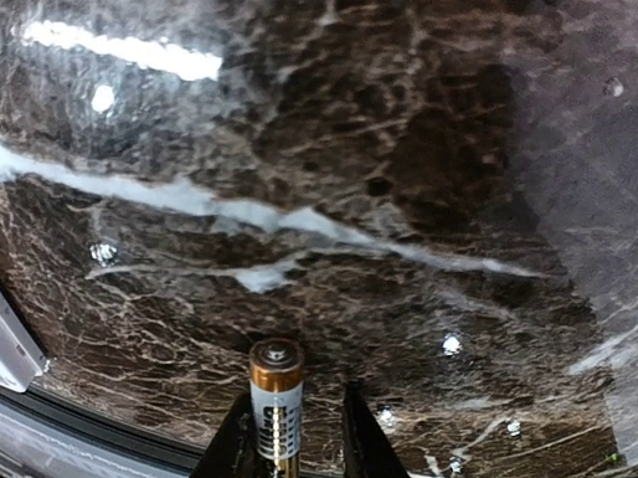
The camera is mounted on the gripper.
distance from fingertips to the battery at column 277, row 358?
Approx. 1.1 inches.
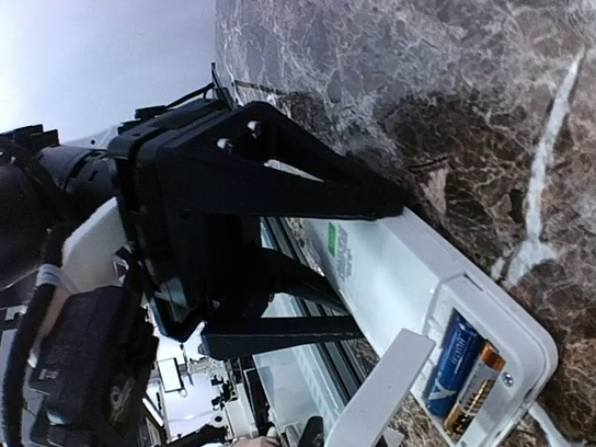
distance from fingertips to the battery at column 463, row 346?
Approx. 1.6 inches.
